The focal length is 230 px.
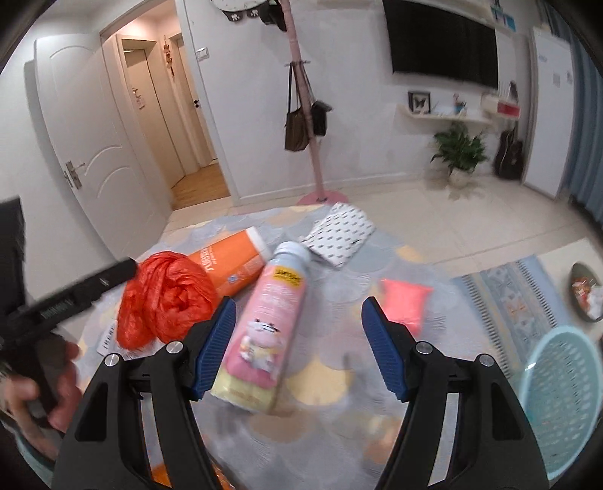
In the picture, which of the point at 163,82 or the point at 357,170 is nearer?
the point at 357,170

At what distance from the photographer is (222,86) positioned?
1249mm

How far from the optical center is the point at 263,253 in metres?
0.250

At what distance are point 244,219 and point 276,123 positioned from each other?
1.369 metres

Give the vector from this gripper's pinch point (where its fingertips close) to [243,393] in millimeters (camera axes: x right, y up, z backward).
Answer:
(-41, -67, -5)

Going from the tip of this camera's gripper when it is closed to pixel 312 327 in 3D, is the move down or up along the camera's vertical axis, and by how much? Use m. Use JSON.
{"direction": "down", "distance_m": 0.044}

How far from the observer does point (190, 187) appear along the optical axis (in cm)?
253.1

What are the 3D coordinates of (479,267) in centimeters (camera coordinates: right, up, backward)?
(99.9, -12.6, -101.0)

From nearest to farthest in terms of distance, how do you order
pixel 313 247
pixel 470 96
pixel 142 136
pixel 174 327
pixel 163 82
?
1. pixel 174 327
2. pixel 313 247
3. pixel 470 96
4. pixel 142 136
5. pixel 163 82

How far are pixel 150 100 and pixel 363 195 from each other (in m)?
2.812

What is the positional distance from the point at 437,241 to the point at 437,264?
193 mm

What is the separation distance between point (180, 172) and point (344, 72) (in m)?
2.532

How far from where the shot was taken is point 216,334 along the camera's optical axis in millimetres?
86

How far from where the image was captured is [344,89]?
130.2cm

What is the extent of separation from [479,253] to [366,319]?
1408mm

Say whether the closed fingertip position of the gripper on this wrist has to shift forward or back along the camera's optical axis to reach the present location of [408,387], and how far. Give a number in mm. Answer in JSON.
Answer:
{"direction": "back", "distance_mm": 71}

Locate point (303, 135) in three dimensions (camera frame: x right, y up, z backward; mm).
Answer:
(12, 639, -1257)

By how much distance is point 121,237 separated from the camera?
1314 millimetres

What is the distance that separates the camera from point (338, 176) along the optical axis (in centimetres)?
175.5

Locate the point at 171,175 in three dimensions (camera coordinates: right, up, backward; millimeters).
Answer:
(-1702, 916, -2603)

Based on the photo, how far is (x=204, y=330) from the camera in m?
0.085

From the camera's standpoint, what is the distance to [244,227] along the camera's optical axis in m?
0.348

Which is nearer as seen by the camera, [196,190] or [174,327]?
[174,327]

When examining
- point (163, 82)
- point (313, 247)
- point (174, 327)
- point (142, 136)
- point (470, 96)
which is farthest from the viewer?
point (163, 82)

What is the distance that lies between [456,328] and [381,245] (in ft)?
0.442

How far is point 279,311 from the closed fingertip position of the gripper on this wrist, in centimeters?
6.9

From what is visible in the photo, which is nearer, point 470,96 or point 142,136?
point 470,96
